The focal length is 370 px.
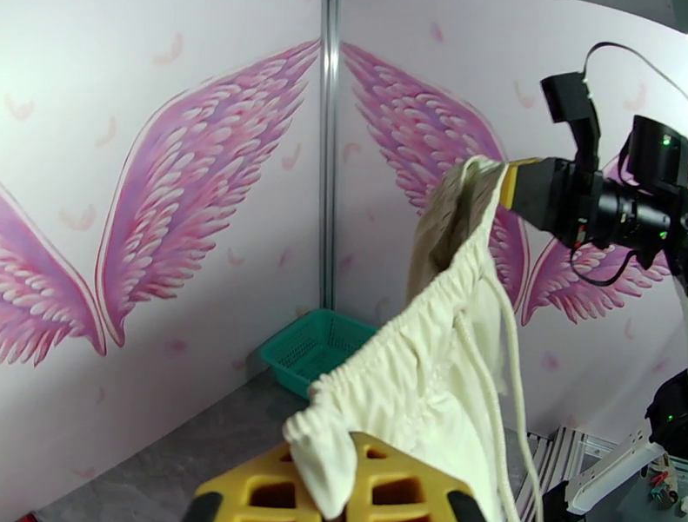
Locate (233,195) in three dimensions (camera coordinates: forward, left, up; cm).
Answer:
(69.6, 21.8, 13.0)

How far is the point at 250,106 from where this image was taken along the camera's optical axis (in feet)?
2.169

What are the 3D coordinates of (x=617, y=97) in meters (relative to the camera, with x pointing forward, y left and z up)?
(0.470, -0.513, 0.307)

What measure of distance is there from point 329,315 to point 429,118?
571 millimetres

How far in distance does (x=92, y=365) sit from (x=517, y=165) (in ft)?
2.261

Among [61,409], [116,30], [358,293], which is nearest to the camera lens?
[116,30]

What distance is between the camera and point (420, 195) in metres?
0.794

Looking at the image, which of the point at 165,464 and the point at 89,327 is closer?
the point at 89,327

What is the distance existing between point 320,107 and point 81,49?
1.891 feet

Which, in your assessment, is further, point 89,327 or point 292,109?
point 292,109

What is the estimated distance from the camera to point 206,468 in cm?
61.7

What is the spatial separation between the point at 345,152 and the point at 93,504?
3.268 feet

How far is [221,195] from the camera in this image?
673 mm

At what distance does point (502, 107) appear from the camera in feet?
2.042

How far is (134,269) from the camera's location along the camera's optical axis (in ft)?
1.827

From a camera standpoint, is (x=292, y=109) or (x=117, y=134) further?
(x=292, y=109)

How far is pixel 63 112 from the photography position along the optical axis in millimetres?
370

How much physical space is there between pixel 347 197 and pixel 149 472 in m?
0.796

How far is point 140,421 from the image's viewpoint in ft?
2.034

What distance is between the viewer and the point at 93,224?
1.544ft

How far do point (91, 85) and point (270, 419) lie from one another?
0.756 metres

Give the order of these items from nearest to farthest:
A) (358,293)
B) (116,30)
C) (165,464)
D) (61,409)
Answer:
1. (116,30)
2. (61,409)
3. (165,464)
4. (358,293)

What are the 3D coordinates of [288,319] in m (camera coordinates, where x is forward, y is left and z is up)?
(0.948, 0.146, -0.152)
